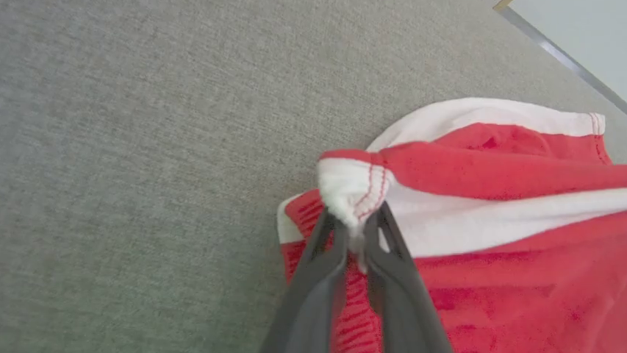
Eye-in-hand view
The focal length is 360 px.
Which has the larger depth value, point column 126, row 257 or point column 575, row 38?
1: point column 126, row 257 2: point column 575, row 38
Answer: 2
Which object, point column 42, row 128 or point column 421, row 70, has more distance to the camera?
1: point column 421, row 70 2: point column 42, row 128
Answer: 1
What distance separates point column 43, row 340 from the camera?
1: 9.7 centimeters 2: 6.0 centimeters
Answer: 1
